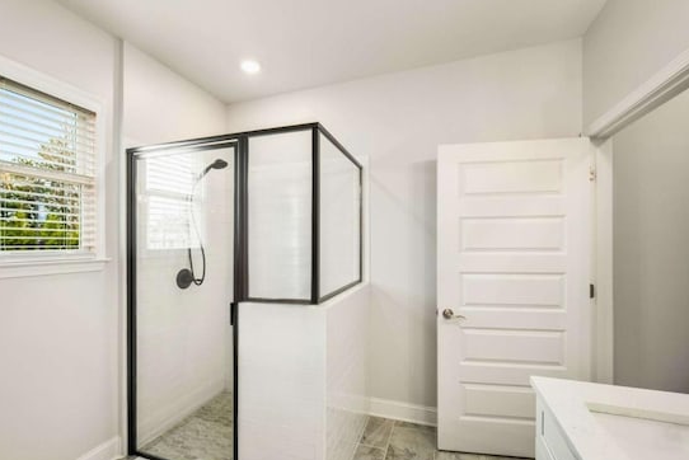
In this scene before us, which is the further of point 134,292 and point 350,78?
point 350,78

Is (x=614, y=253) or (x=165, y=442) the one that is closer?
(x=165, y=442)

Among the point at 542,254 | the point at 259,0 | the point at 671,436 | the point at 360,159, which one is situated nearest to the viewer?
the point at 671,436

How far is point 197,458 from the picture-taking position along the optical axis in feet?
5.99

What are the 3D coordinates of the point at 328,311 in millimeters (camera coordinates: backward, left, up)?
(-1562, 86, -408)

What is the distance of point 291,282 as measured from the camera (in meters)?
1.62

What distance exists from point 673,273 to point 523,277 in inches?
37.8

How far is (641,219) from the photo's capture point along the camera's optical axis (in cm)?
224

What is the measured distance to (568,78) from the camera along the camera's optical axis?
2257 mm

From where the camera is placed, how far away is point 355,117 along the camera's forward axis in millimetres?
2620

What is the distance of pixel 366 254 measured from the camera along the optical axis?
2.54 m

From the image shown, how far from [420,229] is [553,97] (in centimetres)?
122

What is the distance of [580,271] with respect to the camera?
6.68 feet

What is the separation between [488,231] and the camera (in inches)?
83.9

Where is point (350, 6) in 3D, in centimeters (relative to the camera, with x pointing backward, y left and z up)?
(-183, -2, 124)

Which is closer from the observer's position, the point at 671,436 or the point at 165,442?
the point at 671,436

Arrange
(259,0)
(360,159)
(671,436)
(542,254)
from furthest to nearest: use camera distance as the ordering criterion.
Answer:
(360,159), (542,254), (259,0), (671,436)

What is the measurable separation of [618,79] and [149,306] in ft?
9.83

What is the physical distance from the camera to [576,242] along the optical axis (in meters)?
2.05

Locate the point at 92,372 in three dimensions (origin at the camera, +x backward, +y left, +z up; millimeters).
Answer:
(-1744, 1488, -842)

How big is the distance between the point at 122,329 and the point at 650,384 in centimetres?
341

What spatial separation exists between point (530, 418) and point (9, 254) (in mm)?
3023

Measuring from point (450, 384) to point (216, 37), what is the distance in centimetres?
272
